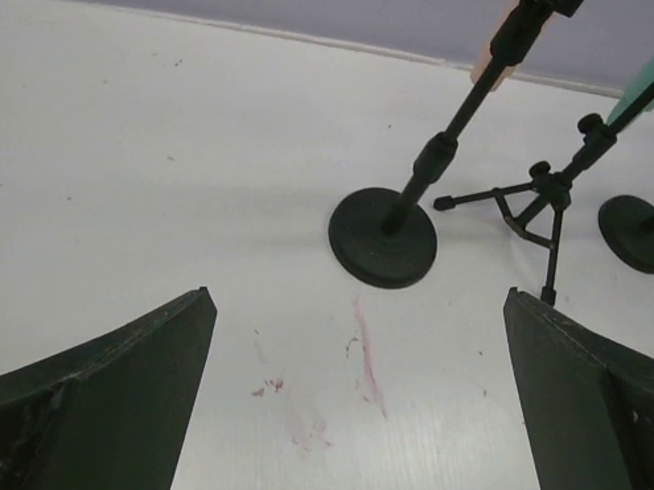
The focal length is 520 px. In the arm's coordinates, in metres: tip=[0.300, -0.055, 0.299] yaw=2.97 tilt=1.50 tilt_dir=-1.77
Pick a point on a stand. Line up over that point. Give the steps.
Stand: at (383, 242)
Spot straight below the gripper: (246, 482)
Error right in the image ≈ 0.097 m
Error up in the image ≈ 0.214 m
Image right, in the arm's axes = (cos(yaw), sin(yaw)) = (cos(2.97), sin(2.97)) = (-0.985, 0.171)
Image up, in the arm's axes = (-sin(yaw), cos(yaw)) = (-0.171, -0.985)
Move = error right × image right + error up × image up = 0.097 × (-0.985, 0.171) + 0.214 × (-0.171, -0.985) = (-0.132, -0.194) m
New position = tip + move = (0.300, -0.055) + (-0.132, -0.194) = (0.168, -0.249) m
Distance to move = √((-0.132)² + (-0.194)²) = 0.235 m
Lined up to begin with (within 0.02 m)? 0.235 ≥ 0.02, so no
